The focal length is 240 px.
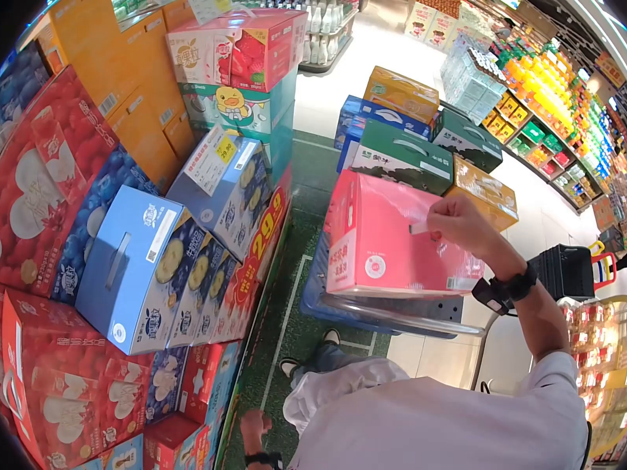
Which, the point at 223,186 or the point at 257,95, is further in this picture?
the point at 223,186

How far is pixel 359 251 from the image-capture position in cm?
32.5

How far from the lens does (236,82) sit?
41.1cm

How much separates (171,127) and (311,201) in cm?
121.2

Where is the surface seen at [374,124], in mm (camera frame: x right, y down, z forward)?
(161, -302, 591)

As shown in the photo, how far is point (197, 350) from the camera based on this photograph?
65.5cm

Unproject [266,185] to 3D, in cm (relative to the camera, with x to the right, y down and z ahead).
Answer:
(-15.0, -15.8, 74.5)

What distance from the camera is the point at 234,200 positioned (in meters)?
0.553

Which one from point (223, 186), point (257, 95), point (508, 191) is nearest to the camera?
point (257, 95)

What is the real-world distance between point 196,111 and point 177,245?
0.406 m

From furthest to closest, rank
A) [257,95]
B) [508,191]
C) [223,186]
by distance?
[508,191], [223,186], [257,95]

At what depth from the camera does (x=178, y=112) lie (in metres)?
0.518

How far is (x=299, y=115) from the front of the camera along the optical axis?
1.892 m

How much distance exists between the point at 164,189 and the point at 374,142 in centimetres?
59.2

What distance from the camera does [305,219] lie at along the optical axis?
5.239 feet

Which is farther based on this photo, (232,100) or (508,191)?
(508,191)

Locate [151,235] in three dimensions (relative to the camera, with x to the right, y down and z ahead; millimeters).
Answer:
(-264, -1, 329)

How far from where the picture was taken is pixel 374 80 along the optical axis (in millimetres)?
689

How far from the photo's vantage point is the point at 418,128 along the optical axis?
76.5cm

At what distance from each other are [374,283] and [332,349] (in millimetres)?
946

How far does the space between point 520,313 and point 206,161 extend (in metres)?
0.656

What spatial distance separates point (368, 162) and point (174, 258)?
502 mm

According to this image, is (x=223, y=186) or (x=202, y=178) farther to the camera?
(x=223, y=186)
